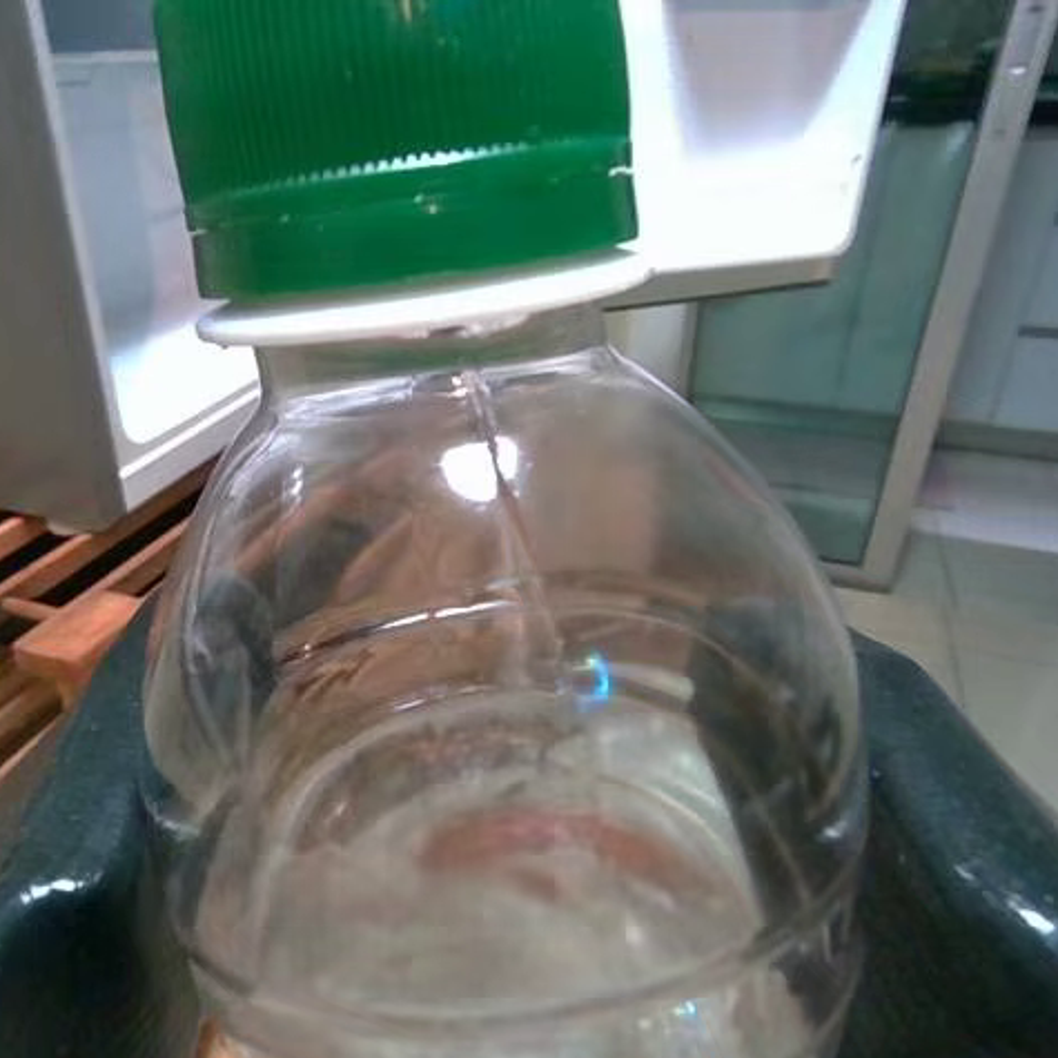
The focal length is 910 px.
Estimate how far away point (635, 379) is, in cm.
6.8
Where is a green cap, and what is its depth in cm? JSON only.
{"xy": [370, 143], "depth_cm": 5.6}
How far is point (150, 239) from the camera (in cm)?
72.8
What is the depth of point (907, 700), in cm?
6.8
